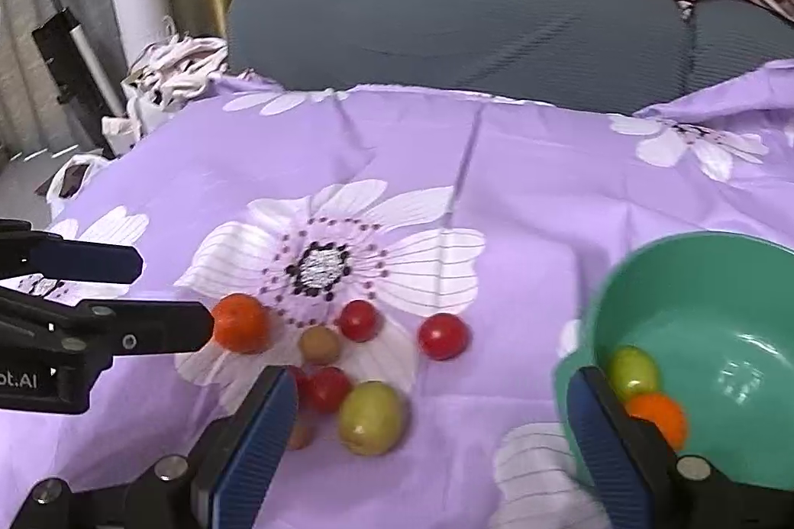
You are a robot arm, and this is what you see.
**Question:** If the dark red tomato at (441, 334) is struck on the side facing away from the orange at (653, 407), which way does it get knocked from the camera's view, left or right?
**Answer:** right

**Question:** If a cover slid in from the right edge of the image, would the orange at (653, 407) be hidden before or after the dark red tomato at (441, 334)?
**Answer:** before

